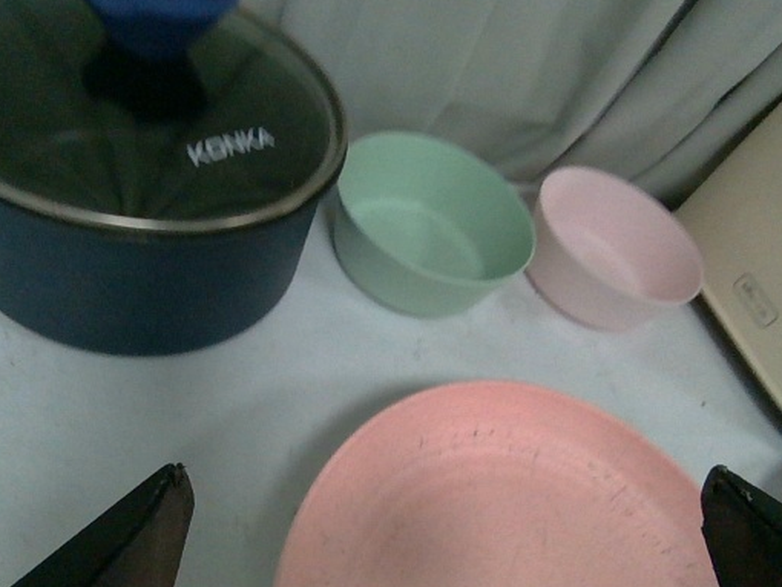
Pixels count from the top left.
the green bowl at column 434, row 232 grip opening:
4.6 inches
the pink bowl at column 615, row 262 z distance from camera:
17.6 inches
the pink plate at column 496, row 543 distance from viewpoint:
10.6 inches
gripper opening for the pink bowl at column 615, row 262:
4.5 inches
